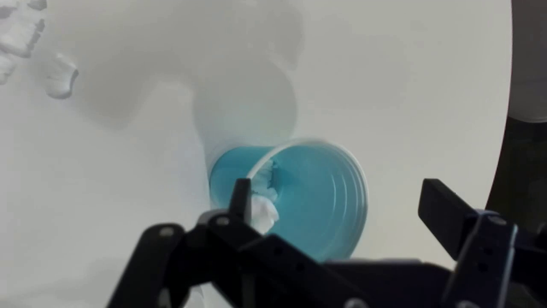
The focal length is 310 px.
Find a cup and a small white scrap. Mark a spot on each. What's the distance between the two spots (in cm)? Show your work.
Cup: at (318, 183), depth ≈ 23.9 cm
Small white scrap: at (61, 71), depth ≈ 21.8 cm
Offset across the image ≈ 19.7 cm
Depth offset = 23.9 − 21.8 = 2.1 cm
Total distance = √(offset across the image² + depth offset²) = √(19.7² + 2.1²) = 19.8 cm
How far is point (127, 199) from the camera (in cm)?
24.6
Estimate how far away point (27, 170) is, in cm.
21.6
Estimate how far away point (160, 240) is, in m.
0.10
